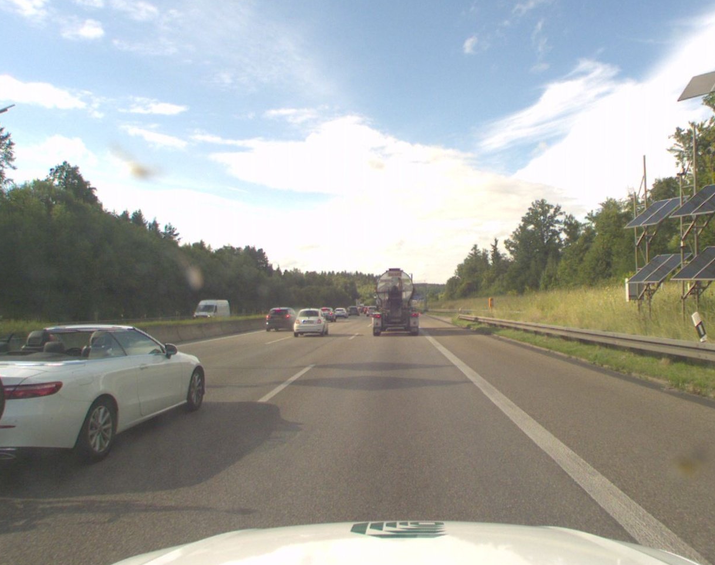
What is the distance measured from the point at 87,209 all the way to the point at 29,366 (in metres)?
66.0

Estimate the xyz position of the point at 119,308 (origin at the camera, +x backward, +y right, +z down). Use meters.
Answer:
(-68.58, -27.67, 3.11)

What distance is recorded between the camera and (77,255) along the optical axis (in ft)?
188

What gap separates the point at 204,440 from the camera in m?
6.64

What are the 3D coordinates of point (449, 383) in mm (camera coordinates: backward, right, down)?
(-11194, 1874, 1983)

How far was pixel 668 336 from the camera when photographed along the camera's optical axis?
487 inches

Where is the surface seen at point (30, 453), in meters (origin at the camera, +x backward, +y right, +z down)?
(-4.85, -2.70, 1.41)

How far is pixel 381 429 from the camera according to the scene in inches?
277

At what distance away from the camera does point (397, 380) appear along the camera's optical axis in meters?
11.6

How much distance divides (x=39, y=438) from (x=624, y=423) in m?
6.37

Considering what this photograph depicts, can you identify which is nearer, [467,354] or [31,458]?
[31,458]

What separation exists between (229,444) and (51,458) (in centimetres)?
180

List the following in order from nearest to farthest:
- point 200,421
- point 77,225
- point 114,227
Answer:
point 200,421 < point 77,225 < point 114,227

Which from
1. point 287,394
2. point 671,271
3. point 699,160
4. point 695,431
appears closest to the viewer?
point 695,431

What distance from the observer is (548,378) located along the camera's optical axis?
1136cm

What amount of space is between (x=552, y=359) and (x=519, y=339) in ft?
26.3

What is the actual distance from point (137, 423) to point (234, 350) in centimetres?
1474

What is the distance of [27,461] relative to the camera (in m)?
4.92

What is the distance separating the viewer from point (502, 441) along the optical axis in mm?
6180

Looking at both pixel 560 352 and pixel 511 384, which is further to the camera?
pixel 560 352

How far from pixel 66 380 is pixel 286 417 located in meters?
3.17

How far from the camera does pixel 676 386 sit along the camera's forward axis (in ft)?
32.0
